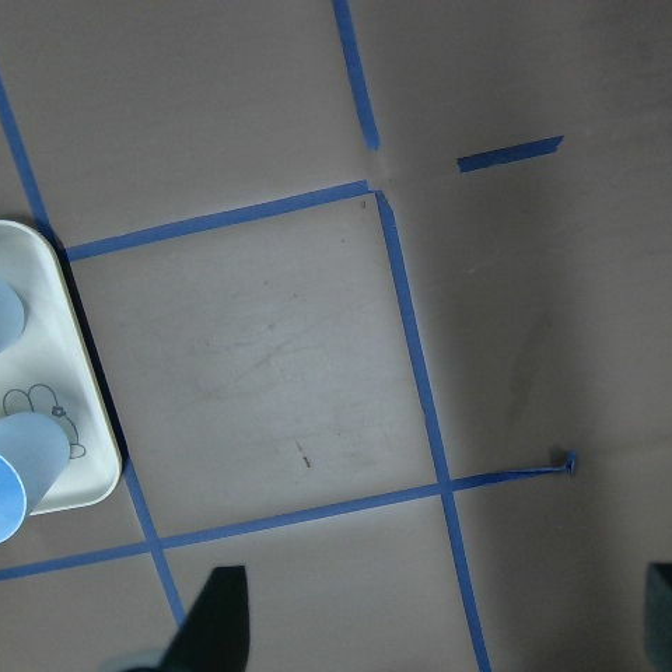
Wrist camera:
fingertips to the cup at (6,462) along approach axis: 24.9 cm
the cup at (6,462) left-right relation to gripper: left
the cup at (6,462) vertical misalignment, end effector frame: down: 4.8 cm
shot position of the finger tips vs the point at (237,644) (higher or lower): higher
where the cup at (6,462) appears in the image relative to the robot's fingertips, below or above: above
